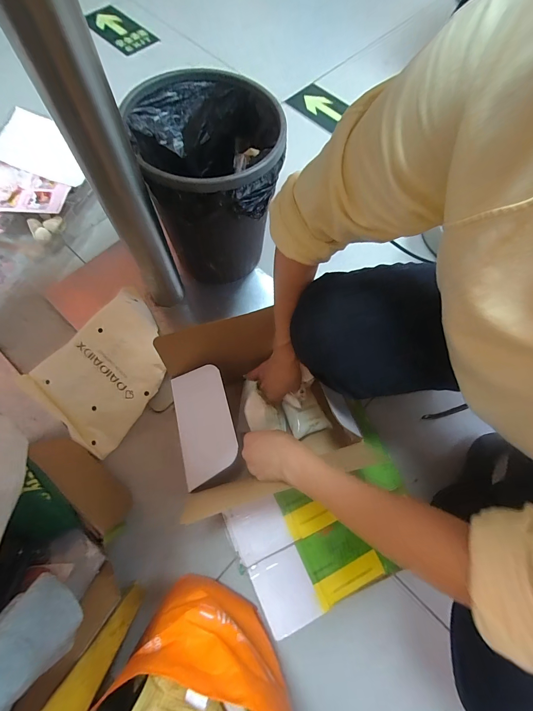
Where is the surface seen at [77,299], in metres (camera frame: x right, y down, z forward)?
(-0.449, -0.134, 0.757)

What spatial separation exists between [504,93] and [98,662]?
65.4cm

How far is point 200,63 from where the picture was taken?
4.031 ft

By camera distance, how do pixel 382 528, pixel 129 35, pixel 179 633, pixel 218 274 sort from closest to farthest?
pixel 382 528 → pixel 179 633 → pixel 218 274 → pixel 129 35

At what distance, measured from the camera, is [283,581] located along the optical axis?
0.54 metres

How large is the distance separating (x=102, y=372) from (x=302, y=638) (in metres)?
0.61

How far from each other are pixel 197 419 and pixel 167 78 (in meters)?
0.60

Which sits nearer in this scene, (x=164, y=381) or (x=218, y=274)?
(x=164, y=381)

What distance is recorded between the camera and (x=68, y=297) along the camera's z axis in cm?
75.0

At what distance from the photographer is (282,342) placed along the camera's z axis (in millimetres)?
483

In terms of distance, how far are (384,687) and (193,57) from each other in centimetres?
191.8

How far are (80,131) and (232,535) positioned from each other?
635 millimetres

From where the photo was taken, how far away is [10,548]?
17.79 inches

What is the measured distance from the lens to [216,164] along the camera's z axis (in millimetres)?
649

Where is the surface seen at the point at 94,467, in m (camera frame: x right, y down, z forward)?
(-0.327, 0.214, 0.606)

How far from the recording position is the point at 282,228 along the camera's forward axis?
1.280 feet

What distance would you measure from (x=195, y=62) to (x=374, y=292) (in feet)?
4.72

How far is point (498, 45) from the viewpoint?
6.10 inches

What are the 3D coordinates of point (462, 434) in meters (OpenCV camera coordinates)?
(0.416, 0.169, 0.674)

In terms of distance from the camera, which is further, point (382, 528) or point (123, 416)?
point (123, 416)

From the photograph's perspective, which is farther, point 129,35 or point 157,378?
point 129,35

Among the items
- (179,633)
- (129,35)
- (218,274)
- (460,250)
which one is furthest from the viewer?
(129,35)

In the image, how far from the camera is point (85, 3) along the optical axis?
4.760ft
